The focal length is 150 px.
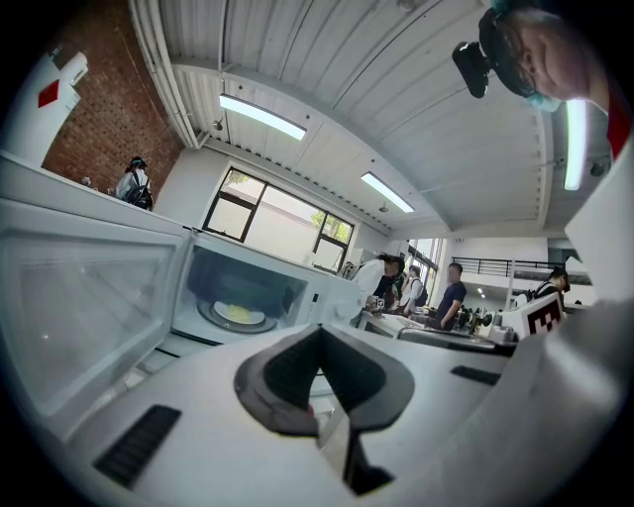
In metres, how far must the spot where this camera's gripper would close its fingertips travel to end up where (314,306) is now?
0.26

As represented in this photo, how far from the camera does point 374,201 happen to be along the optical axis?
311.9 cm

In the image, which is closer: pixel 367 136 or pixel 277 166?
pixel 367 136

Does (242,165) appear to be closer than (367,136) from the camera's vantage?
No

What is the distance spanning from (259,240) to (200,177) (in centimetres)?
174.0

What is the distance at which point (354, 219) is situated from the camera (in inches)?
148.56

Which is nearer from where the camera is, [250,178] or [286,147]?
[286,147]

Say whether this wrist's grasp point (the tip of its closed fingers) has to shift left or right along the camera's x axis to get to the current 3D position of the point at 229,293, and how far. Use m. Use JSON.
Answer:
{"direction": "left", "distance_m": 0.328}

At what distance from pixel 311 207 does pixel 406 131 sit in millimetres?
2499

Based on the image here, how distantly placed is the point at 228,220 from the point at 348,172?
248.0cm

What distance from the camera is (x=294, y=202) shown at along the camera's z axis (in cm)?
329.5

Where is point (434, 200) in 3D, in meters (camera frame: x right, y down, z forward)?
(2.102, -0.928, 2.213)

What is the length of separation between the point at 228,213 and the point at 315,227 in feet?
6.35

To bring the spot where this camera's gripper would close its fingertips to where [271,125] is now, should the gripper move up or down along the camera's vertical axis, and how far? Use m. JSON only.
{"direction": "up", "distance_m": 1.538}

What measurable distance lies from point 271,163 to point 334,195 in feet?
5.06

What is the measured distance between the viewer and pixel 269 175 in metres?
2.84

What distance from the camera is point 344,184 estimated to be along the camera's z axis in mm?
2873

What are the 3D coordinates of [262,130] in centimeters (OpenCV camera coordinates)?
(-87.9, -192.9, 189.4)

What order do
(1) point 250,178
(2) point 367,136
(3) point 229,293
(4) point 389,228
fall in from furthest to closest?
1. (4) point 389,228
2. (1) point 250,178
3. (2) point 367,136
4. (3) point 229,293

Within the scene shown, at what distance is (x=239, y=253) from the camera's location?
293 mm

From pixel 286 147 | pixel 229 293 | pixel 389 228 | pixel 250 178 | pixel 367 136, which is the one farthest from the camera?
pixel 389 228

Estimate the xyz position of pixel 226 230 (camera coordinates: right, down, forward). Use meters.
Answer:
(-1.824, -0.434, 2.701)

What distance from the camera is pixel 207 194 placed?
237.7 cm

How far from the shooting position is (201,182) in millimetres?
2304

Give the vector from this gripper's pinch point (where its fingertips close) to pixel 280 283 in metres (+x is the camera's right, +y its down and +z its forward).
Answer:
(-0.150, 0.069, 0.449)

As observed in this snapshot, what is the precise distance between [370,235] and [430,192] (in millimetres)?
1986

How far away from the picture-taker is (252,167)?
2.69m
